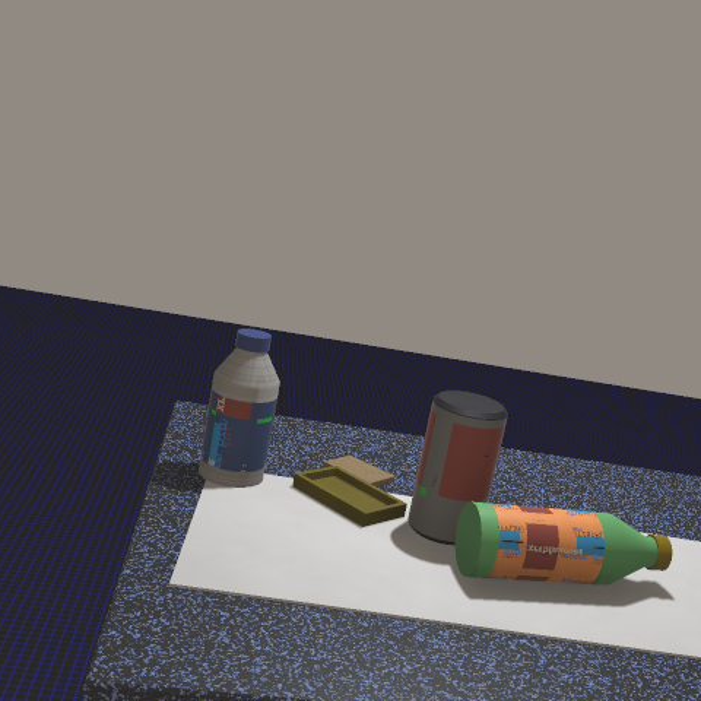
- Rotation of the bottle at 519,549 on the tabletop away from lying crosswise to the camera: 11 degrees
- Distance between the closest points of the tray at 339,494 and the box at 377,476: 1.2 centimeters
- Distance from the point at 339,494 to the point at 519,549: 19.8 centimeters
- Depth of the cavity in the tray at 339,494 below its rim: 0.8 centimeters
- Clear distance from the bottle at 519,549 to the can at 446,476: 1.7 centimeters
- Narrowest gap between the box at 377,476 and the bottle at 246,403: 7.3 centimeters
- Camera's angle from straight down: 76 degrees
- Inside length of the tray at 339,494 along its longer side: 8.4 centimeters
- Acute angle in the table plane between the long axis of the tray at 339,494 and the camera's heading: 46 degrees
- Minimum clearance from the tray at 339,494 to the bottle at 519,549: 7.5 centimeters
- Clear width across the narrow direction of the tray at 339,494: 4.4 centimeters
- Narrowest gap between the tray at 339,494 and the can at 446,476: 0.5 centimeters
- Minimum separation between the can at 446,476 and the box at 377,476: 6.5 centimeters
